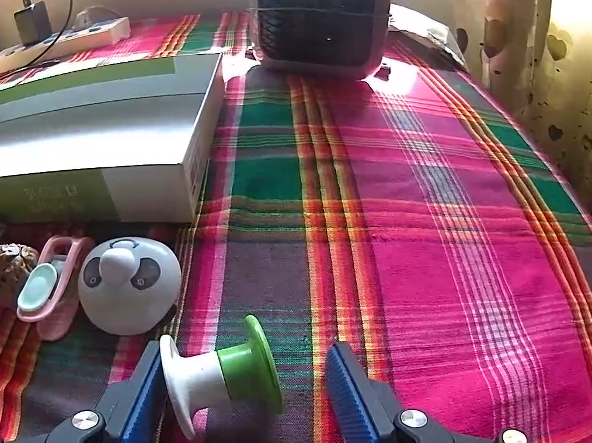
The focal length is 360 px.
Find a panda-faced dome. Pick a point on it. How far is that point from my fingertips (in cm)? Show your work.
Where the fingertips would meet: pixel (247, 357), depth ≈ 12.9 cm
Panda-faced dome: pixel (129, 285), depth ≈ 12.9 cm
Ahead = object depth − fingertip depth = 12.9 − 12.9 = 0.0 cm
Right of the fingertips ≈ -4.4 cm
Down from the fingertips ≈ -2.6 cm
Distance = √(ahead² + right² + down²) = √(0.0² + (-4.4)² + (-2.6)²) = 5.1 cm
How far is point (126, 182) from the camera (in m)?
0.151
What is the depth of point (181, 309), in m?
0.143
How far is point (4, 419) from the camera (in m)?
0.110
